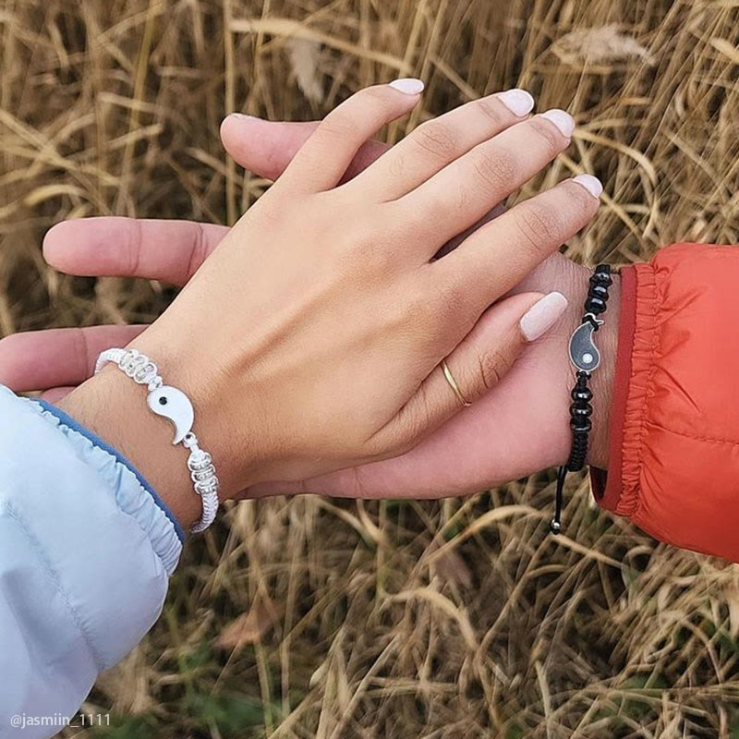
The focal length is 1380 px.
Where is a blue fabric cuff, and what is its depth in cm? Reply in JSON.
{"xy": [114, 454], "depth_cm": 37.9}
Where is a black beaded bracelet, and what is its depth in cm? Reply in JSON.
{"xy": [581, 388], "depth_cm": 44.0}
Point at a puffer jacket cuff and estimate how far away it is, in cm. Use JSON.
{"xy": [628, 391], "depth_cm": 43.0}
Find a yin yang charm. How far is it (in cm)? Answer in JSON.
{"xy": [173, 409], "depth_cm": 40.2}
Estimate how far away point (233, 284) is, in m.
0.428
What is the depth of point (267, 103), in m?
0.564
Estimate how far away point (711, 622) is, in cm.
55.6
